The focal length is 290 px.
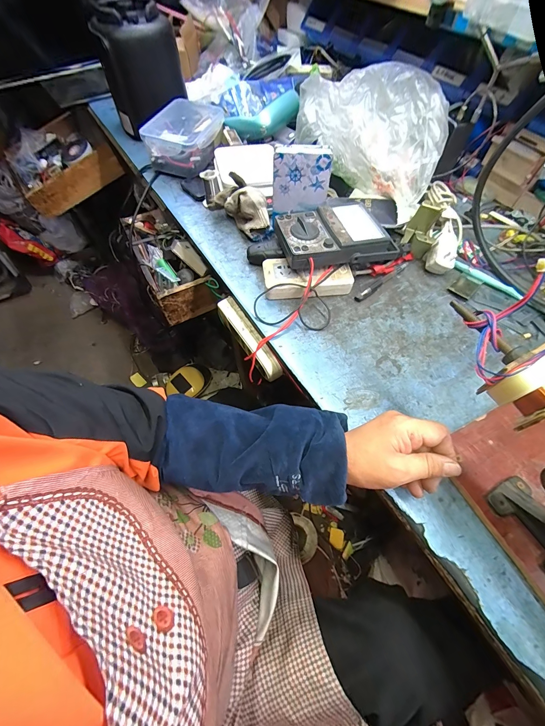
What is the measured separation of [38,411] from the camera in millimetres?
238

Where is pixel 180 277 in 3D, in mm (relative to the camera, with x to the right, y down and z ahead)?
(-204, -190, 645)

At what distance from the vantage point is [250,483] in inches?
13.34

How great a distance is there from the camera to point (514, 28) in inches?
16.58

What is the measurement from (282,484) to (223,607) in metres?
0.150

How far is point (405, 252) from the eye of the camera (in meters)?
0.532

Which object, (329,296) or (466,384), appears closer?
(466,384)

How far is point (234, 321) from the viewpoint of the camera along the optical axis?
0.515m

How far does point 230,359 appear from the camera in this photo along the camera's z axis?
1.252 meters

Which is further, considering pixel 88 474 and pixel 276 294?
pixel 276 294

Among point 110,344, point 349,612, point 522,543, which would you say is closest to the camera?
point 522,543

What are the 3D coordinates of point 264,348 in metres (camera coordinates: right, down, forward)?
(-0.012, -0.024, 0.476)

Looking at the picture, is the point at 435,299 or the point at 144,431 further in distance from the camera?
the point at 435,299

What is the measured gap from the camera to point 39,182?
3.169ft

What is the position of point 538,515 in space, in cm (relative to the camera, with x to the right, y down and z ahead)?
(27.7, 15.8, 30.3)

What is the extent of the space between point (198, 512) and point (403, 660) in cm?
29.2

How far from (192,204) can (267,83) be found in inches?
17.56

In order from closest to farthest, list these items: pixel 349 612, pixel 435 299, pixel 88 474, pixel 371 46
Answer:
1. pixel 88 474
2. pixel 349 612
3. pixel 435 299
4. pixel 371 46

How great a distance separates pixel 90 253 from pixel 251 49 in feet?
4.180

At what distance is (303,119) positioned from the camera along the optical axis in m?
0.655

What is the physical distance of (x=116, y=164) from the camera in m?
1.004

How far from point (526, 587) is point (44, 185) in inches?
57.10

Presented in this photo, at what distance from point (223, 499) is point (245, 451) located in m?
0.189
